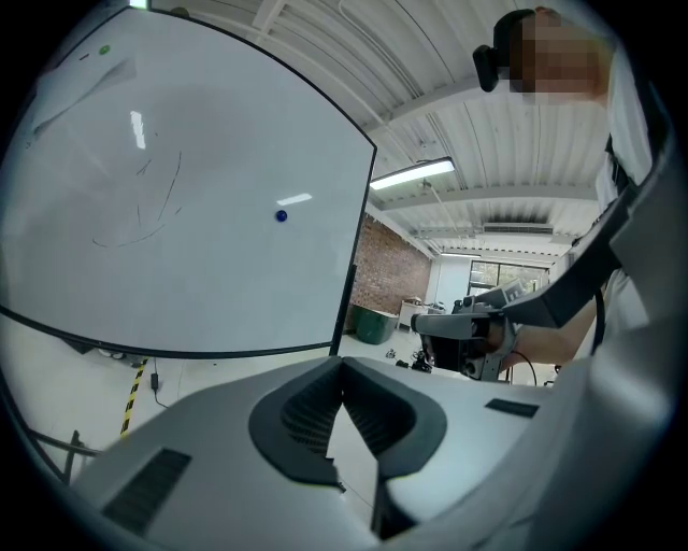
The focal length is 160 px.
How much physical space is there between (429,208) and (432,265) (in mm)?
2817

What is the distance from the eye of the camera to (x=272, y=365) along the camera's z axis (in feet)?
5.455

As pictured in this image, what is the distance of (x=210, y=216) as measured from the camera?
1.004 feet

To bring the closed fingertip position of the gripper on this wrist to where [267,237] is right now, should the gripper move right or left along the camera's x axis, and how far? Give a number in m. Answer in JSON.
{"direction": "left", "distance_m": 0.221}

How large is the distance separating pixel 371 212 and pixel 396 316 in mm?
2437

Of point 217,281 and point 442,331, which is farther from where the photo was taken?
point 217,281

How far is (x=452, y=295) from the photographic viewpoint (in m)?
4.947

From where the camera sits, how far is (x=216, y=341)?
1.133 ft

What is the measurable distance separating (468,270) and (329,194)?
594.6cm

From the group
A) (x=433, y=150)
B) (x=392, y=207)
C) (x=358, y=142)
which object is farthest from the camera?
(x=392, y=207)

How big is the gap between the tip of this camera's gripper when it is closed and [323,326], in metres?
0.528

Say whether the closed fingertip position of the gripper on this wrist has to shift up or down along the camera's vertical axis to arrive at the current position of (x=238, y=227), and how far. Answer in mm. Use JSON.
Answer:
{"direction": "up", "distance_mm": 169}

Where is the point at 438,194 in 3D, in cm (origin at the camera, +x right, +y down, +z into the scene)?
(181.0, -152.9, 269.0)

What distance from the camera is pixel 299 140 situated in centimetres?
42.4

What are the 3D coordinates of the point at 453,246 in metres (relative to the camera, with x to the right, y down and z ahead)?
(3.795, -0.921, 4.994)

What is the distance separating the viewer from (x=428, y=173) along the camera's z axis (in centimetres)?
175.3

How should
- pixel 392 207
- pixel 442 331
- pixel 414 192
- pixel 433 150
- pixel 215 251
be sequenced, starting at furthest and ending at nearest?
pixel 392 207, pixel 414 192, pixel 433 150, pixel 215 251, pixel 442 331

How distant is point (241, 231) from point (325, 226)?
0.905 ft

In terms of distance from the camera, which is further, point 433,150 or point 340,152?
point 433,150

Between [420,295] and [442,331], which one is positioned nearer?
[442,331]

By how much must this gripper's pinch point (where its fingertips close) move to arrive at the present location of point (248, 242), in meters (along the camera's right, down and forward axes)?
(-0.257, -0.134, 0.275)

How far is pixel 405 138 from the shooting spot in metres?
1.722

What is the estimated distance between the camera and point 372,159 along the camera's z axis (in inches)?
26.80

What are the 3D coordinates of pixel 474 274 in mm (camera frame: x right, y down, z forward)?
(4421, 55, 4630)

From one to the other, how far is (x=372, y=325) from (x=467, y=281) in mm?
3961

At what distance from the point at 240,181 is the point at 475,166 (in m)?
2.913

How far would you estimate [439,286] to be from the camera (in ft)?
17.307
